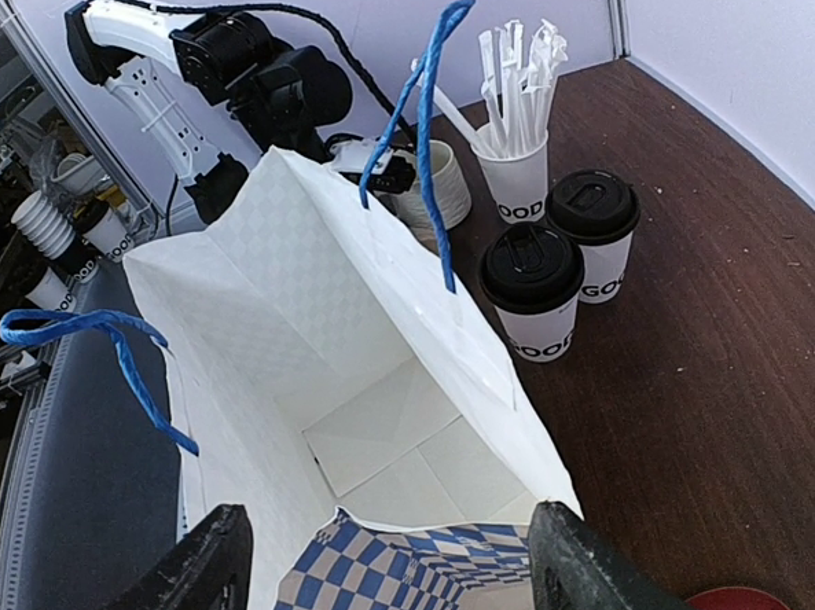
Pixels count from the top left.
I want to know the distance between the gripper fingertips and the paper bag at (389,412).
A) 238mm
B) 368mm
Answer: B)
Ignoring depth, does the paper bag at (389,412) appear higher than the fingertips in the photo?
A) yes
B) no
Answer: A)
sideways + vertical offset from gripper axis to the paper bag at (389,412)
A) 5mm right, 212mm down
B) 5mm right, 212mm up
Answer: A)
